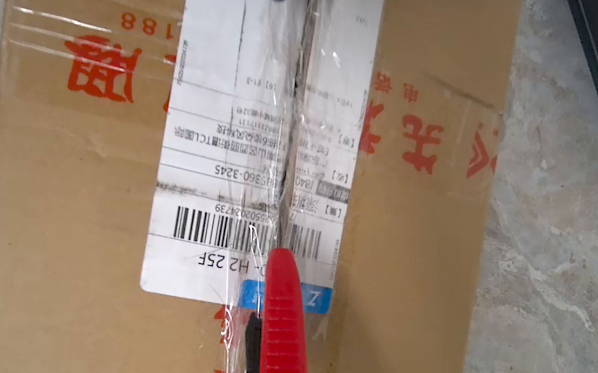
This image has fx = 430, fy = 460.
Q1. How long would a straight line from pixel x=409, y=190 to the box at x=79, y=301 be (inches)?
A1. I'd say 5.0 in.

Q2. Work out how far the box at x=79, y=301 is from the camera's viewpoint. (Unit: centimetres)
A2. 13.8 cm from the camera.

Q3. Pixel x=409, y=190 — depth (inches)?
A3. That's 7.0 in.

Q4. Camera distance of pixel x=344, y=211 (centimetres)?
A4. It's 16.8 cm away.

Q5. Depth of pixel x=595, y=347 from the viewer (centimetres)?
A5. Roughly 39.2 cm from the viewpoint.

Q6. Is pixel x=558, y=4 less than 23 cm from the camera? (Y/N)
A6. N

